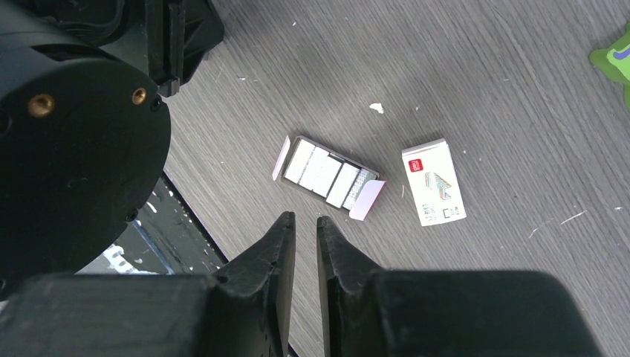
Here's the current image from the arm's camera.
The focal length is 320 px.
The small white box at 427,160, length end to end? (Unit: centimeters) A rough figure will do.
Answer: about 6cm
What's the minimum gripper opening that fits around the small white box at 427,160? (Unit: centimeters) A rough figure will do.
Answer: about 3cm
